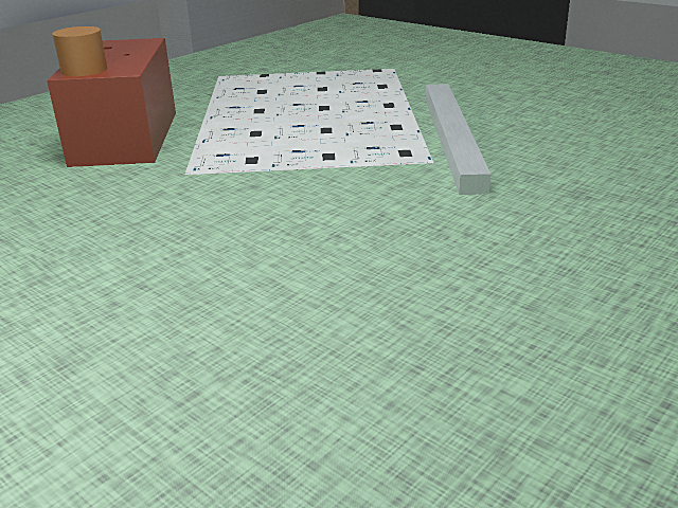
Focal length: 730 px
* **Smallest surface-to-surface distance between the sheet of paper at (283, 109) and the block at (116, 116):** 1.2 inches
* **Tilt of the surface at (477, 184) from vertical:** 0 degrees
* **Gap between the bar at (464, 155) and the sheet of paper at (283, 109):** 0.5 inches
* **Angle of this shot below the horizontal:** 29 degrees
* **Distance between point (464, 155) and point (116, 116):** 11.5 inches
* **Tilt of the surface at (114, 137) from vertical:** 0 degrees
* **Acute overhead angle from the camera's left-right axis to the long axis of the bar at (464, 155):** 90 degrees
